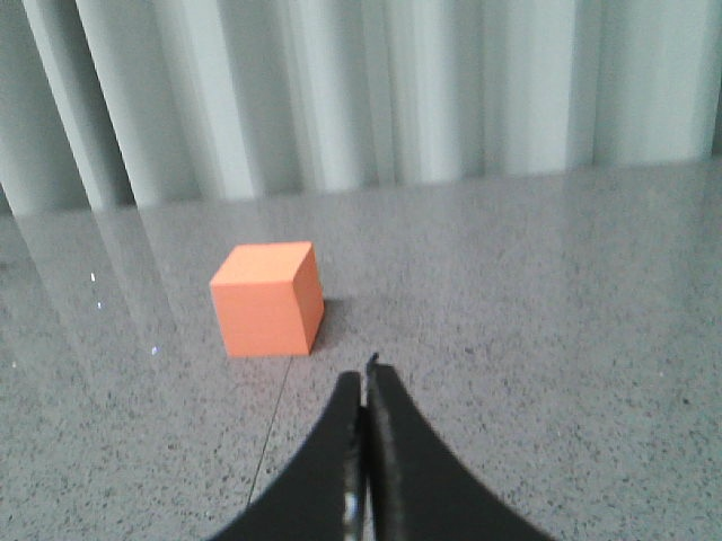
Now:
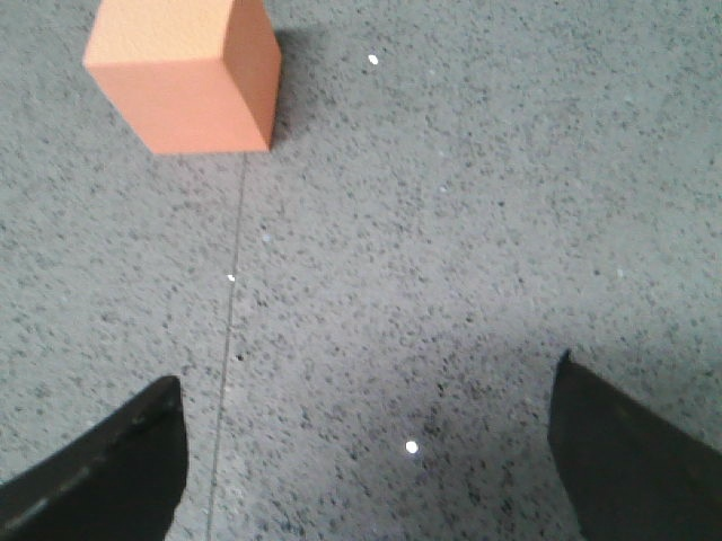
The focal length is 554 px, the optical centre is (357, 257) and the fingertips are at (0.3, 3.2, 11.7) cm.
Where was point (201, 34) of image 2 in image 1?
[282, 272]
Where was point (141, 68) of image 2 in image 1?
[242, 287]
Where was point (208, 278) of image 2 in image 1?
[253, 424]
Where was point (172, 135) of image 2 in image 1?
[247, 340]
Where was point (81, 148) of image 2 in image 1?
[178, 354]
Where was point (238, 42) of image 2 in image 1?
[302, 281]
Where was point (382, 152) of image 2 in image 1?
[387, 356]
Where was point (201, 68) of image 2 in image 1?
[279, 288]
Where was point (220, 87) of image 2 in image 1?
[287, 303]
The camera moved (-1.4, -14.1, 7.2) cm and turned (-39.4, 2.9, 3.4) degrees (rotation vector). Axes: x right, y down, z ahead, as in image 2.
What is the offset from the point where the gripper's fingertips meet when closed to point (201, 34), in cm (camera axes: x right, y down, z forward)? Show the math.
In image 1: (282, 272)
Lens distortion: small
With the camera's turn undone = (282, 272) rotated by (39.4, -2.9, -3.4) degrees = (216, -168)
Parallax in y = -168 - 34 = -202 px
Pixels from centre = -168 - 257 = -425 px
Depth = (focal length * move down - pixels from centre * move ahead) / parallax = (554 * (-14.1) - (-425) * 7.2) / (-202) = (-7811.4 - (-3060)) / (-202) = -4751.4 / (-202) = 23.5 cm
Right of the camera = (x - centre x) * depth / focal length = (201 - 357) * 23.5 / 554 = -6.6 cm
Down from the camera = (y - centre y) * depth / focal length = (34 - 257) * 23.5 / 554 = -9.5 cm
From the fingertips = (right, down, depth) - fingertips = (-6.6, -9.5, 23.5) - (0.3, 3.2, 11.7) = (-6.9, -12.7, 11.8) cm
Between the fingers? no
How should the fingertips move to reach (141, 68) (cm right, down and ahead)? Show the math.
In image 1: (242, 287)
Lens distortion: small
With the camera's turn undone = (242, 287) rotated by (39.4, -2.9, -3.4) degrees = (169, -142)
Parallax in y = -142 - 68 = -210 px
Pixels from centre = -142 - 257 = -399 px
Depth = (focal length * move down - pixels from centre * move ahead) / parallax = (554 * (-14.1) - (-399) * 7.2) / (-210) = (-7811.4 - (-2872.8)) / (-210) = -4938.6 / (-210) = 23.5 cm
Right of the camera = (x - centre x) * depth / focal length = (141 - 357) * 23.5 / 554 = -9.2 cm
Down from the camera = (y - centre y) * depth / focal length = (68 - 257) * 23.5 / 554 = -8.0 cm
From the fingertips = (right, down, depth) - fingertips = (-9.2, -8.0, 23.5) - (0.3, 3.2, 11.7) = (-9.5, -11.2, 11.8) cm
Between the fingers? no
